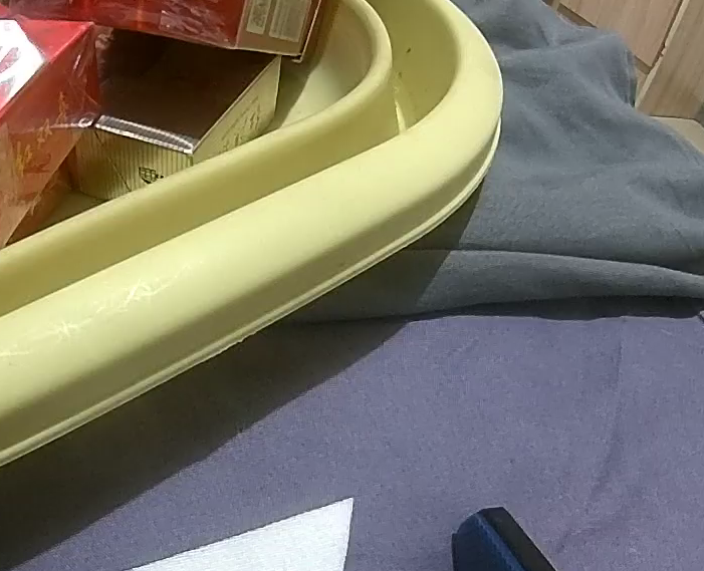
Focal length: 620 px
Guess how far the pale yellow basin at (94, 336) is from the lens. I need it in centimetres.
7.8 centimetres
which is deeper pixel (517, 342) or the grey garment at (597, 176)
the grey garment at (597, 176)
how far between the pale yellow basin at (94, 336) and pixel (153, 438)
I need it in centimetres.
4.8 centimetres
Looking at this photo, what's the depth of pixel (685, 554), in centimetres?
13.3 centimetres
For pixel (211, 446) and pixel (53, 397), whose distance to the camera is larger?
pixel (211, 446)
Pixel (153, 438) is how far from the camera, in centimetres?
11.9 centimetres
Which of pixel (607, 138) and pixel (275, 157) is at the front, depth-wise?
pixel (275, 157)
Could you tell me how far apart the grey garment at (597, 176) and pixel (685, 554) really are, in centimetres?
12.4 centimetres
